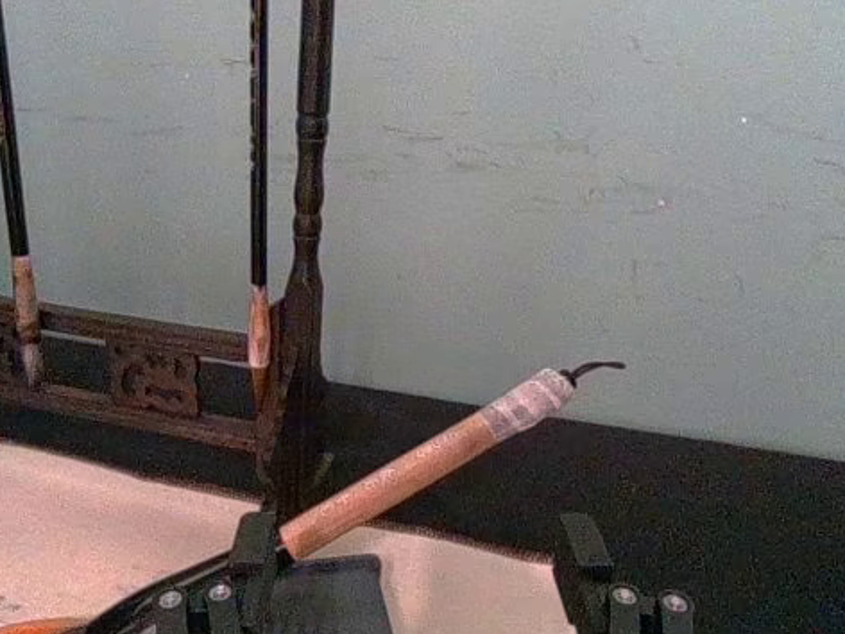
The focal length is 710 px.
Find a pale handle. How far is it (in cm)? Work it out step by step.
Location: (541, 393)
Edges: (286, 547), (566, 381)
Apparent size = √((566 − 286)² + (547 − 381)²) = 326 px
Actual size ≈ 11.4 cm
Depth = focal length × actual size ÷ apparent size = 710 × 11.4 ÷ 326 = 24.8 cm
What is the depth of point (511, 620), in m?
0.311
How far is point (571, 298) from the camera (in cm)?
46.3
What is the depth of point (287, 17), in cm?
44.4
